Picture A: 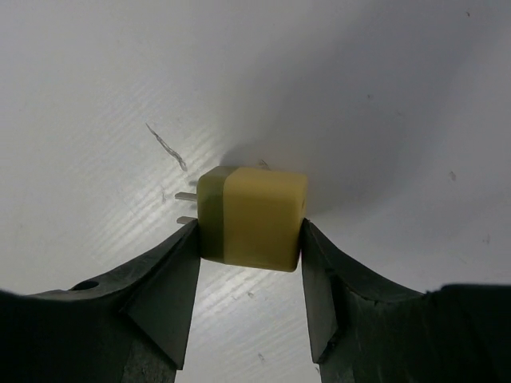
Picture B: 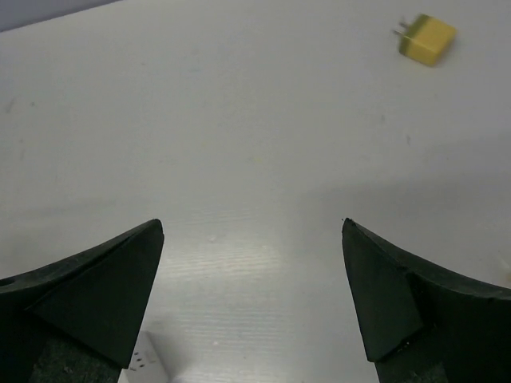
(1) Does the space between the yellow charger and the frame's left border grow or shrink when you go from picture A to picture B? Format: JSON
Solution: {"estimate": "grow"}
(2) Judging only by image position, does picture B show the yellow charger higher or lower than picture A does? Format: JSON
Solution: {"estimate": "higher"}
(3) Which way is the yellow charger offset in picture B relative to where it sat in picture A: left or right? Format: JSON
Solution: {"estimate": "right"}
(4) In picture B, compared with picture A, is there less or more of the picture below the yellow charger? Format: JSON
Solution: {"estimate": "more"}
